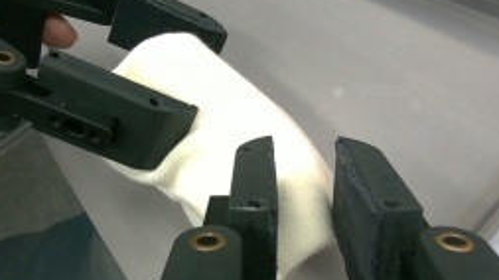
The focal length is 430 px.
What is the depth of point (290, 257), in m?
0.095
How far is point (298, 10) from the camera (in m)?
0.199
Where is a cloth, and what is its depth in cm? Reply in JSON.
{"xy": [170, 64], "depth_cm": 10.7}
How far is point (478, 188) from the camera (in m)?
0.130
